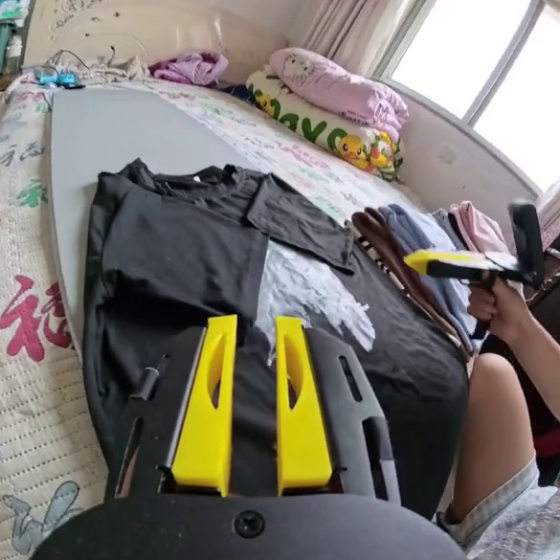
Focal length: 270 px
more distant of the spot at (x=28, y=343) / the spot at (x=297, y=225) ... the spot at (x=297, y=225)
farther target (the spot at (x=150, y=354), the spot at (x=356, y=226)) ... the spot at (x=356, y=226)
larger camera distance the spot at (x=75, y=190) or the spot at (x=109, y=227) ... the spot at (x=75, y=190)
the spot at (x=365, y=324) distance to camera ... 40cm
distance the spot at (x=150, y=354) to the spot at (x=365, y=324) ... 31cm
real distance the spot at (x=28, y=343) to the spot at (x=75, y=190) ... 28cm
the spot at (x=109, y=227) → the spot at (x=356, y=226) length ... 53cm
